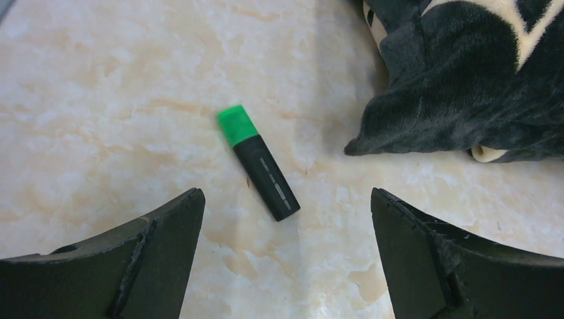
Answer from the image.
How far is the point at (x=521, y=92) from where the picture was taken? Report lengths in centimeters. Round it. 21 cm
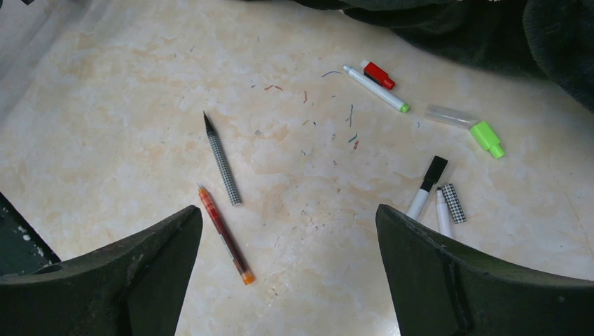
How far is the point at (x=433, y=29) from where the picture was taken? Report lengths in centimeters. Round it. 26 cm
